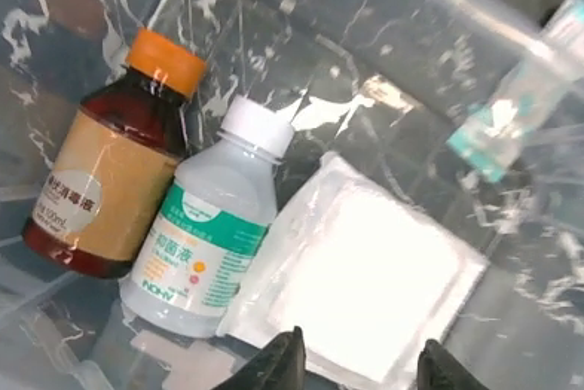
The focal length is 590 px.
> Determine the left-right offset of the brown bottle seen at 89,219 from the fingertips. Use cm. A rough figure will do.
left 11 cm
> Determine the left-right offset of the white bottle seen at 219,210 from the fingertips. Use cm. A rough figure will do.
left 6 cm
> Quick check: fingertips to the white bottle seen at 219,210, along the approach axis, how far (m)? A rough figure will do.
0.09 m
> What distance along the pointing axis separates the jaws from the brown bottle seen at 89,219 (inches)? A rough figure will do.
3 in
